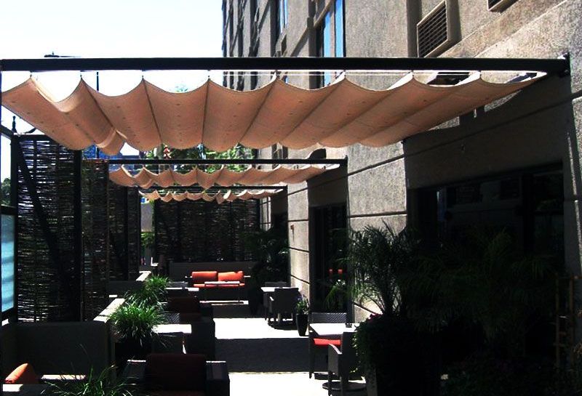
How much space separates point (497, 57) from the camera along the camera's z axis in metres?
6.73

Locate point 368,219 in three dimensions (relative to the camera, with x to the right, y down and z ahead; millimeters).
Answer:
(1135, 309, 11086)

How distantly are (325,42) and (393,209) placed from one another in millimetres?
5959

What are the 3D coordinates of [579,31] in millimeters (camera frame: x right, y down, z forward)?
(2030, -1172, 5324)

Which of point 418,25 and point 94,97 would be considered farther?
point 418,25

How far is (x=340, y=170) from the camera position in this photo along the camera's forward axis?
13141 millimetres

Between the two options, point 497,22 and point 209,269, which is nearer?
point 497,22

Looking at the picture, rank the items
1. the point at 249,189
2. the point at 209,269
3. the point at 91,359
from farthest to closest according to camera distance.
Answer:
the point at 209,269 → the point at 249,189 → the point at 91,359

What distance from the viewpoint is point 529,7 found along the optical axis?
608 centimetres

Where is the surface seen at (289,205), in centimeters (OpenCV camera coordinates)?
(-5, 19, 1989)

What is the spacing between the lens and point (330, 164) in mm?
13133

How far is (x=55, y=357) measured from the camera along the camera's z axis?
7.73 meters

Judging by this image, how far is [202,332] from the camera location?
933 cm

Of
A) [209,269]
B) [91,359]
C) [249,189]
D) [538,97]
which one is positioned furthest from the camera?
[209,269]

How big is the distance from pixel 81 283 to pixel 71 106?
3130 mm

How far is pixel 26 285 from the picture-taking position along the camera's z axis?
28.2 ft

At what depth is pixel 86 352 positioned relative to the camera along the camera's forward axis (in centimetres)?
777

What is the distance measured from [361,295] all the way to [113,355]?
278cm

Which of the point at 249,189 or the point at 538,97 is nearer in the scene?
the point at 538,97

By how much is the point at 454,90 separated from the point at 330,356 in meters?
3.81

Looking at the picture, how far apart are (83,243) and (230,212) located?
16.5 m

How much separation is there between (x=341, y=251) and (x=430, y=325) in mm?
4026

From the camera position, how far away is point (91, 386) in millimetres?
5703
